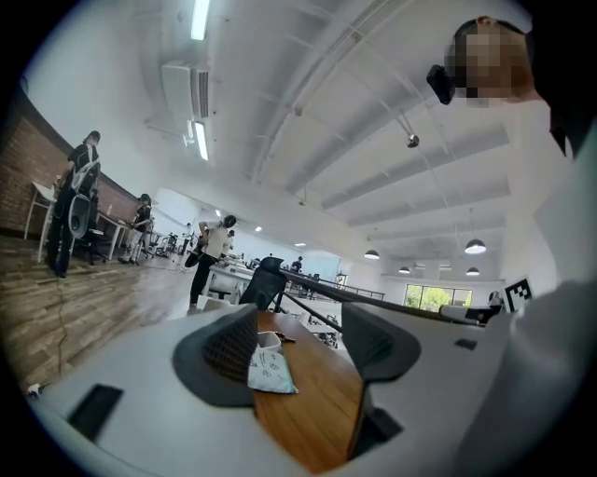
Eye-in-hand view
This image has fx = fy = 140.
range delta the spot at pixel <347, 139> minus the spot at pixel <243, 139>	-0.38 m
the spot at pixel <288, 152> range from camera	3.00 m
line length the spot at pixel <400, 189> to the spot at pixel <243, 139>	4.07 m
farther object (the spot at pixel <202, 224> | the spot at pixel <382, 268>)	The spot at pixel <382, 268>
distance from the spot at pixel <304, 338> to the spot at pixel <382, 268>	6.41 m
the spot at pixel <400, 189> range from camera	3.11 m
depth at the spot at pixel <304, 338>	0.62 m
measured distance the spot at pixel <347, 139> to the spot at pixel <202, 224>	3.01 m
